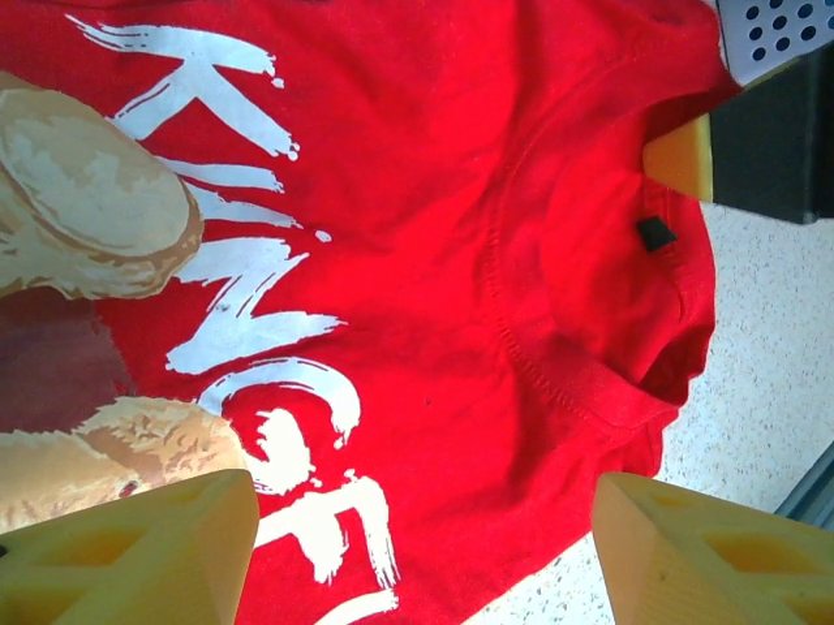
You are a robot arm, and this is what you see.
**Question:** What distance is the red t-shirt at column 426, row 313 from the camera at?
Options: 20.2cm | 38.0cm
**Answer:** 20.2cm

